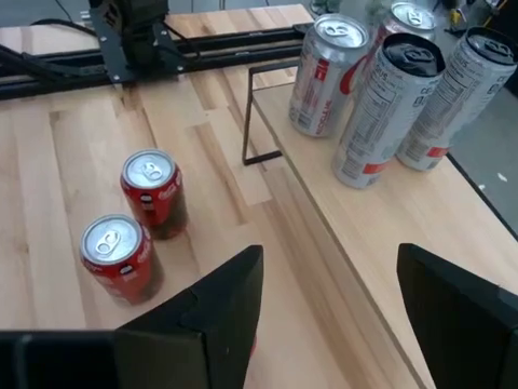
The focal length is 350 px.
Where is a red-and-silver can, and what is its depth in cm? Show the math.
Location: (151, 174)
Edge pixels: (130, 205), (181, 183)
Span in pixels = sqrt((181 - 130)^2 + (205 - 183)^2) = 56 px
True span ≈ 6.2 cm
Depth = focal length * true span / span in pixels = 350 * 6.2 / 56 = 38.8 cm
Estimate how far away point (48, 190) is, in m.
0.480
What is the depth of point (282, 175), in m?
0.569
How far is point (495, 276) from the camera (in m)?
0.368
